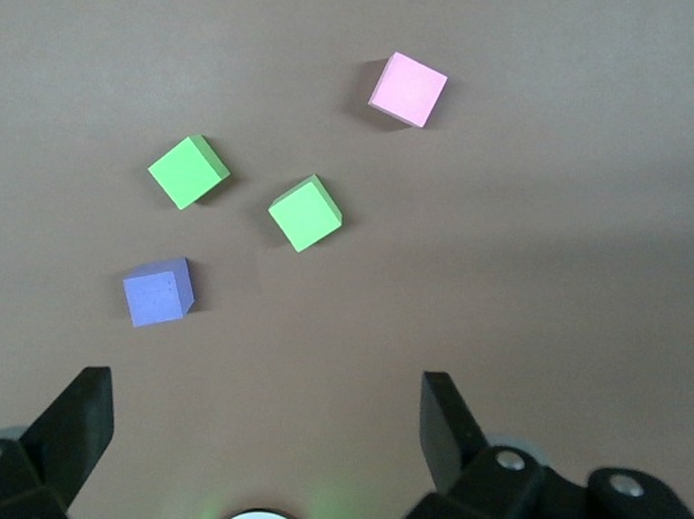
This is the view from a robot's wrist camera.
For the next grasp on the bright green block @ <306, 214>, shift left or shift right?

right

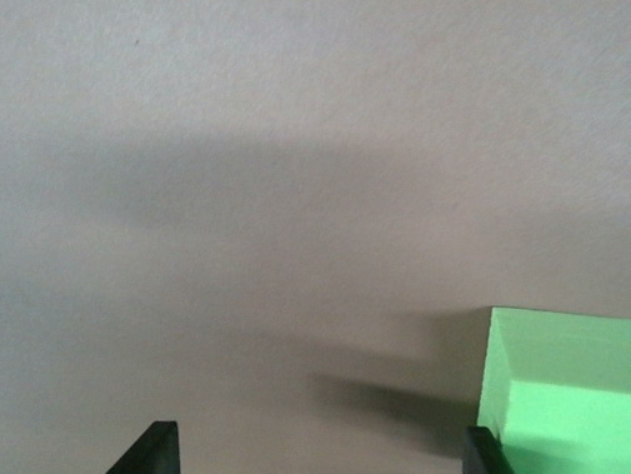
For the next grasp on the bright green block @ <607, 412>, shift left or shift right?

right

